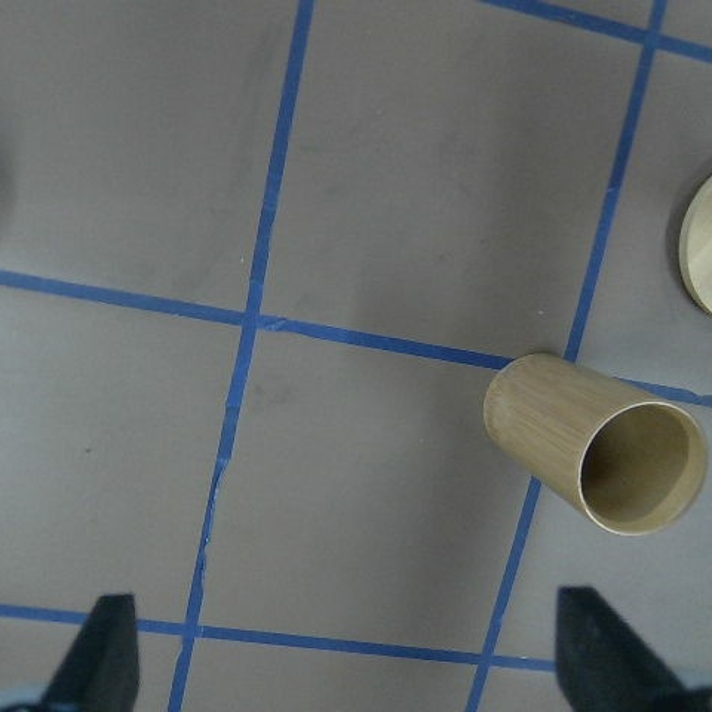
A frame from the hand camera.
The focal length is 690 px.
> From the wrist camera view, how far is the cup at (619, 451) from the fingertips, in centimeters? No need to be exact.
35 centimetres from the fingertips.
